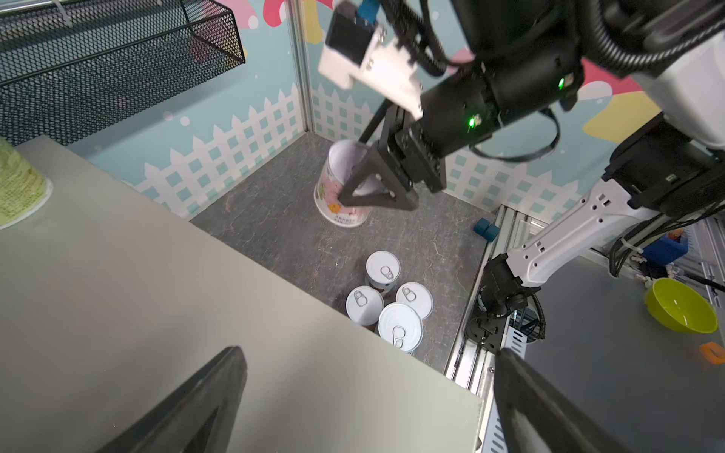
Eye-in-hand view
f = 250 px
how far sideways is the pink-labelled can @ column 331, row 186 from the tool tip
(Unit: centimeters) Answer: 3.4 centimeters to the left
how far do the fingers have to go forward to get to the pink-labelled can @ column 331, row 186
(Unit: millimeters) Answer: 188 millimeters
